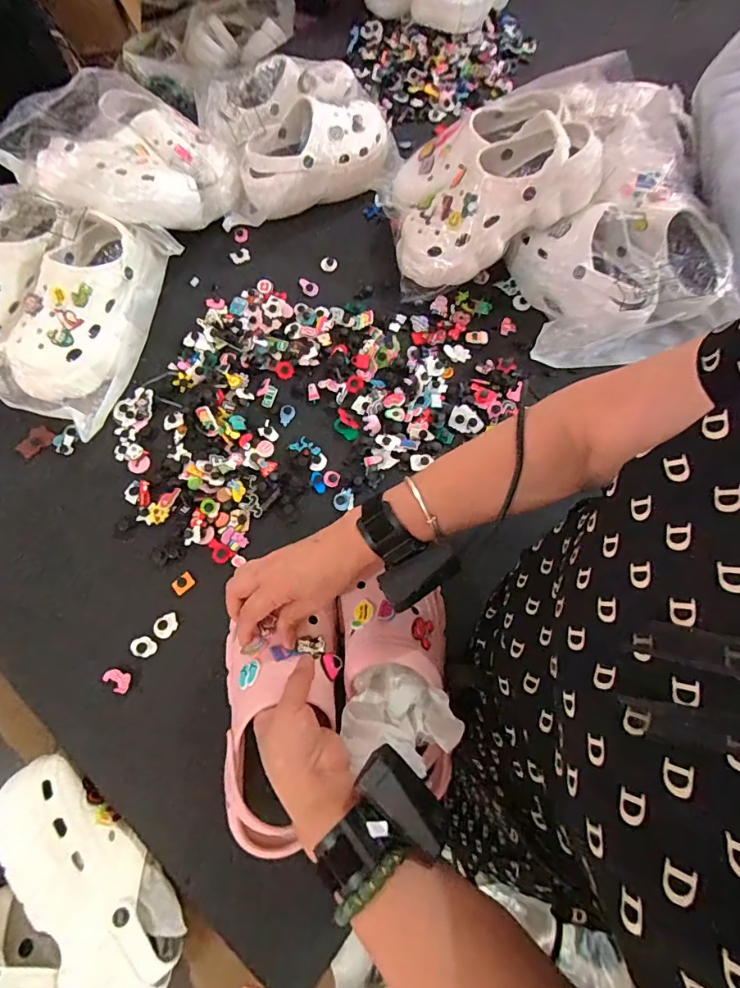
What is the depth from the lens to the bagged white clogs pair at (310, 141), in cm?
75.3
